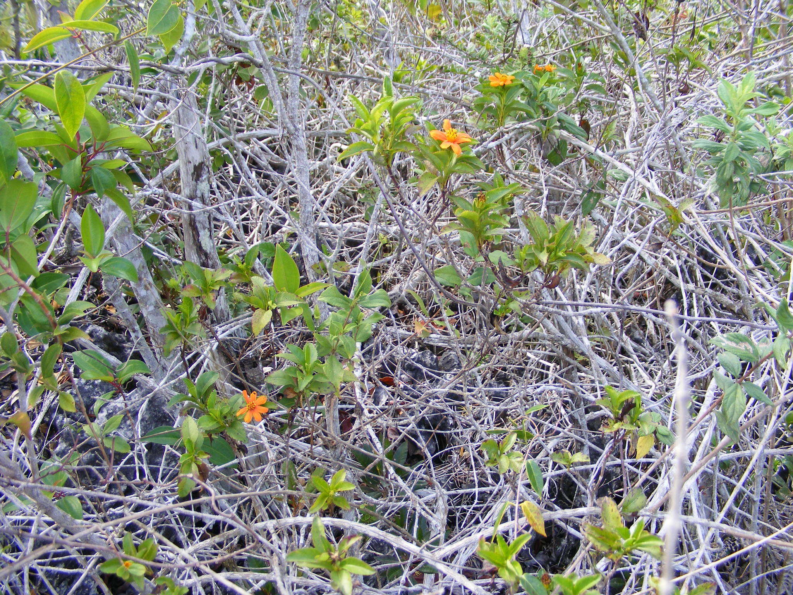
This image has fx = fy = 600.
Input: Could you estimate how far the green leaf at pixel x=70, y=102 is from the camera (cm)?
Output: 58.9 cm
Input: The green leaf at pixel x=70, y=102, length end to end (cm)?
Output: 6.5 cm
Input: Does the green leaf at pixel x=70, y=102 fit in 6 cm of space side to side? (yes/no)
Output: yes
